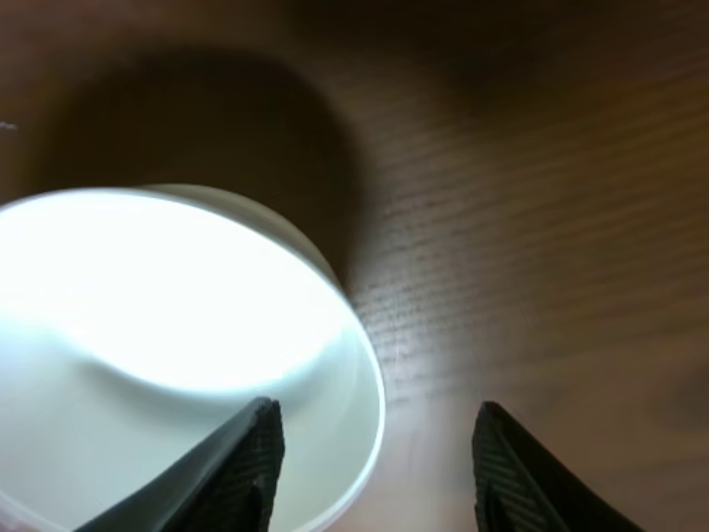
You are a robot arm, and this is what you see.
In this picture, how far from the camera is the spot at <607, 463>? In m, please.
0.191 m
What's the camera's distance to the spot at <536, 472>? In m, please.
0.066 m
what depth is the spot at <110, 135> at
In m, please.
0.137 m
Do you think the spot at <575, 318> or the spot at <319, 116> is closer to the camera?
the spot at <319, 116>
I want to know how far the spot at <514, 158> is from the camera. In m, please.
0.140 m
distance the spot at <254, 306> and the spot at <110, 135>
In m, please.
0.065 m
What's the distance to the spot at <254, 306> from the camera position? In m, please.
0.157 m
